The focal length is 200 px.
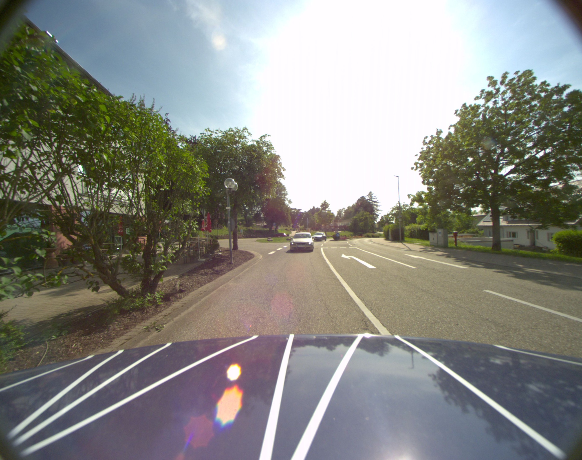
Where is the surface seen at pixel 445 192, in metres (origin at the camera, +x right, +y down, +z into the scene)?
(10.82, -2.83, 14.46)

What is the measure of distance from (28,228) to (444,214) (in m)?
23.8

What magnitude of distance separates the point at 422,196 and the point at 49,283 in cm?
2125

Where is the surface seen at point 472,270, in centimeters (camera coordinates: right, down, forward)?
(689, 147, 783)

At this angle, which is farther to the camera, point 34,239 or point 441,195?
point 441,195

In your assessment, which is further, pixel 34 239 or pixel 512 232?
pixel 512 232

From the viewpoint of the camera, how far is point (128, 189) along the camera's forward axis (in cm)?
327

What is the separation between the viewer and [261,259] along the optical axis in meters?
11.7

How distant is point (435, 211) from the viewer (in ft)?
53.1

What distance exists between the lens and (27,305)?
217 cm

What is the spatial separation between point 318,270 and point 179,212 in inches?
231

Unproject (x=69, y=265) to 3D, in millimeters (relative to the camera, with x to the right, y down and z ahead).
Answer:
(-2888, 431, 2646)

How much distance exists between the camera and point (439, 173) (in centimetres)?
1323

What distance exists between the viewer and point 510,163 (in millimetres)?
13797

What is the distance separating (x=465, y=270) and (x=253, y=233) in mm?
48390

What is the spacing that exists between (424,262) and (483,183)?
677cm

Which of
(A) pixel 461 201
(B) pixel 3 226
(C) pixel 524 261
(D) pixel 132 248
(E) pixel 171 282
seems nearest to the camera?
(B) pixel 3 226

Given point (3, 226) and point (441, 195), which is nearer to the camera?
point (3, 226)

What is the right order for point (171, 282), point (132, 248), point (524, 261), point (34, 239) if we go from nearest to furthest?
point (34, 239) < point (132, 248) < point (171, 282) < point (524, 261)

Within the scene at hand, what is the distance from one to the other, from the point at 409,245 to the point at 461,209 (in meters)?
6.89

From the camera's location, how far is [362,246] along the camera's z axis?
20.3m

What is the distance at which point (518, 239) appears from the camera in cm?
3572

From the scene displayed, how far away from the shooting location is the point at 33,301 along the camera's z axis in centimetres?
225
